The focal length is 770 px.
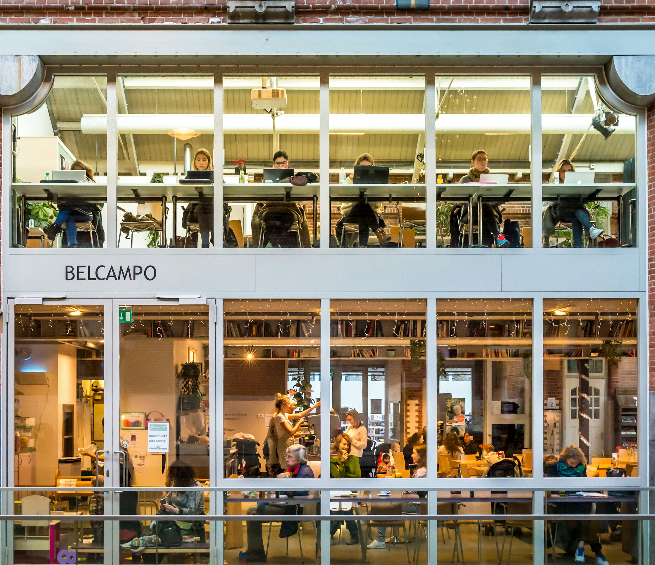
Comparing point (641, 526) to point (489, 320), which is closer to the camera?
point (641, 526)

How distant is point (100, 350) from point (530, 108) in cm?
588

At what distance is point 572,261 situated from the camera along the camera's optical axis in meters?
9.11

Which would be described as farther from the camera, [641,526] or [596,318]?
[596,318]

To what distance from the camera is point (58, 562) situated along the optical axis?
7029 mm

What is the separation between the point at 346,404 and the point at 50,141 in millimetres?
4739

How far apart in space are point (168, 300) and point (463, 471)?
3.96m

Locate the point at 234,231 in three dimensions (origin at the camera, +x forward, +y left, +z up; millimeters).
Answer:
(9192, 1115, 613)

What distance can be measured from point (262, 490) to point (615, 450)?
4.11 metres

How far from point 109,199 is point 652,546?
22.5 feet

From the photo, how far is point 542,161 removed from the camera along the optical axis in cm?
931

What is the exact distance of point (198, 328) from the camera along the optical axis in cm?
898

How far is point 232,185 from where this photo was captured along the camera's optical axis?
30.4ft

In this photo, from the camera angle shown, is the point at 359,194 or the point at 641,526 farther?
the point at 359,194

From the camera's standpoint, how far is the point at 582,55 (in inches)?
356

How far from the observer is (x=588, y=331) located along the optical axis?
9.13m

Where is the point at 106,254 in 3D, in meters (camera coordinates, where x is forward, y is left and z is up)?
(9.04, 2.60, 0.33)

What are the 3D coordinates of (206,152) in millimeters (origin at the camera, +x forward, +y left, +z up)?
(9297, 1462, 1577)

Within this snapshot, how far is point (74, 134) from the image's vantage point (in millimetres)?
9279

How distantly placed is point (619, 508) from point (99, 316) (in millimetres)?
6338

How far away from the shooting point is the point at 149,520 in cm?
687
